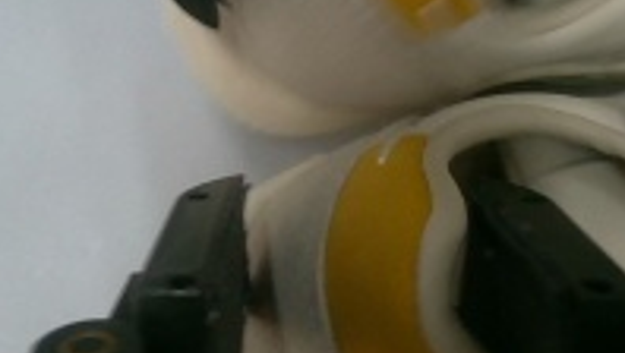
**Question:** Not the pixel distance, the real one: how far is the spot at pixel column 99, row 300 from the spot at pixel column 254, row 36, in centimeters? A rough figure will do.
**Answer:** 7 cm

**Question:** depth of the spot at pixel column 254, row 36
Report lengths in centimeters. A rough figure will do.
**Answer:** 11 cm

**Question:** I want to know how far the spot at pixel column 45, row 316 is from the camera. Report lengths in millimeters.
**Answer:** 143 mm

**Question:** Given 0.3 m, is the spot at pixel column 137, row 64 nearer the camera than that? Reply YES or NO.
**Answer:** YES

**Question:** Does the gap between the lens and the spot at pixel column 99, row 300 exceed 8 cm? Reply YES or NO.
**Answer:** YES

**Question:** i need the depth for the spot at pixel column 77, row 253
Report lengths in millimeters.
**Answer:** 147 mm

